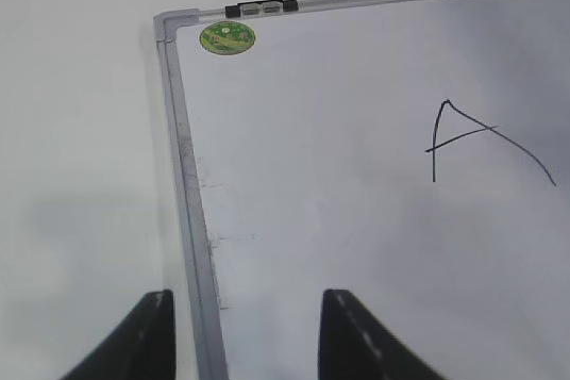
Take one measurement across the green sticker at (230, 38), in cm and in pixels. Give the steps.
Physical size ≈ 5.4 cm
Edges: (200, 38), (254, 38)
Apparent size = 254 - 200 = 54 px
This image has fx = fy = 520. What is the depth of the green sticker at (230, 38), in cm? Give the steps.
Depth = focal length * physical size / apparent size = 520 * 5.4 / 54 = 52.0 cm
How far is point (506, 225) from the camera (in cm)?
37.5
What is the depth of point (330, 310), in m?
0.107
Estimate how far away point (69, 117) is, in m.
0.449
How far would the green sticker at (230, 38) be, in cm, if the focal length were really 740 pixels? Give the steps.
Depth = focal length * physical size / apparent size = 740 * 5.4 / 54 = 74.0 cm
